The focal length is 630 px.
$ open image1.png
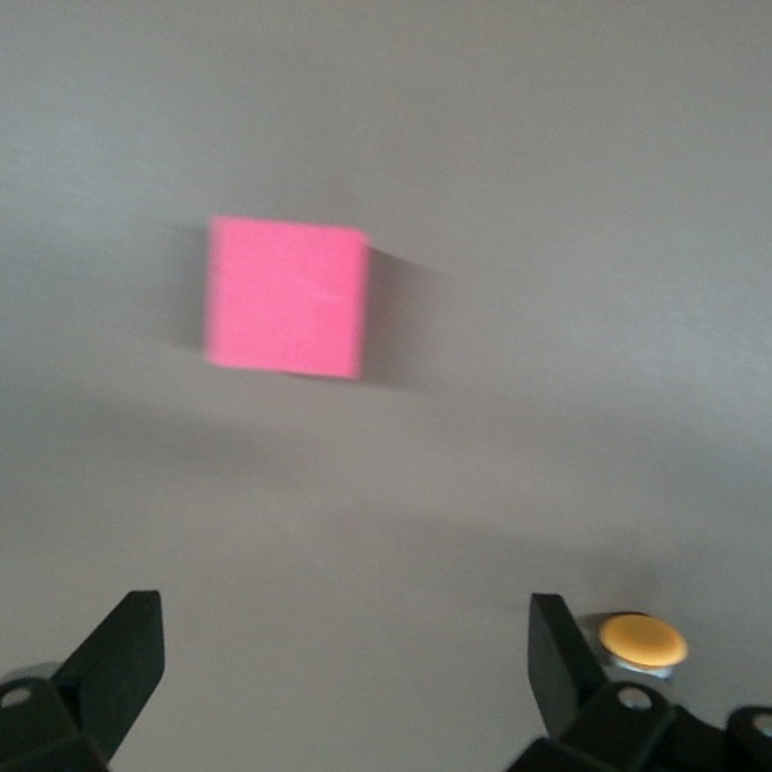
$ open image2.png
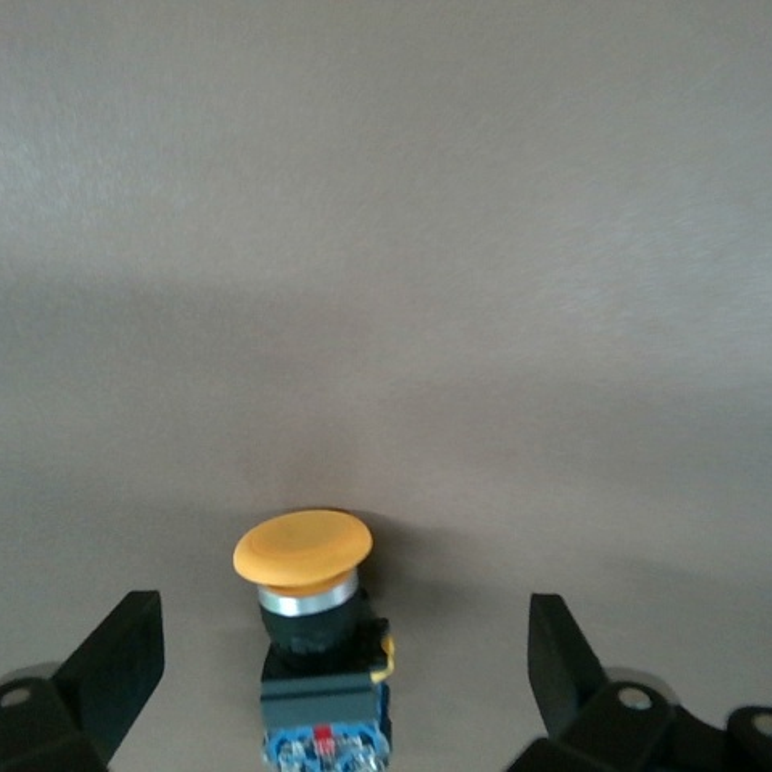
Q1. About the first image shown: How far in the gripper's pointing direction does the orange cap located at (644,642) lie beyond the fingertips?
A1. Approx. 146 millimetres

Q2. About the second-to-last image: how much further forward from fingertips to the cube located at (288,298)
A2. Approx. 90 millimetres

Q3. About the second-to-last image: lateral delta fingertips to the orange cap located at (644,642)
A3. Right: 142 millimetres

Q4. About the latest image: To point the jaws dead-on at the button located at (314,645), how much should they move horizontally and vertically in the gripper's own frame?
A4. Left: 9 millimetres; down: 6 millimetres

